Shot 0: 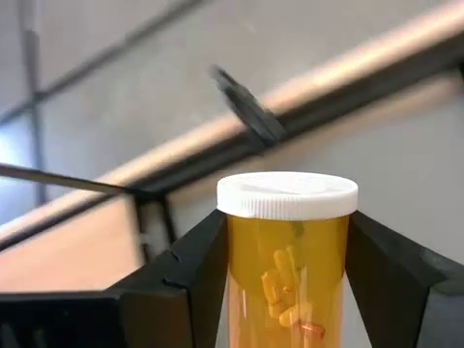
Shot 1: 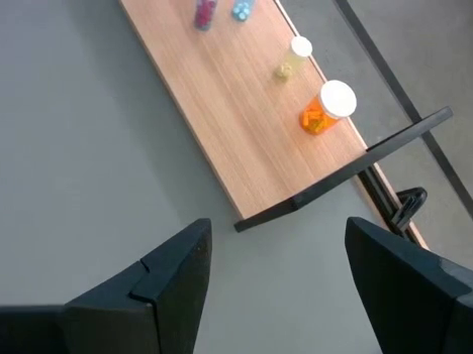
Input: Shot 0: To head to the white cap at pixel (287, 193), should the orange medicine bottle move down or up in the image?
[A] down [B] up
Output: [B]
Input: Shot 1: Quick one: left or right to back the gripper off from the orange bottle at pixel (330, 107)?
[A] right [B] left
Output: [B]
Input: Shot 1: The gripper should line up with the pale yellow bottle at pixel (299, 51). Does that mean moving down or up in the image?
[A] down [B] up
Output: [B]
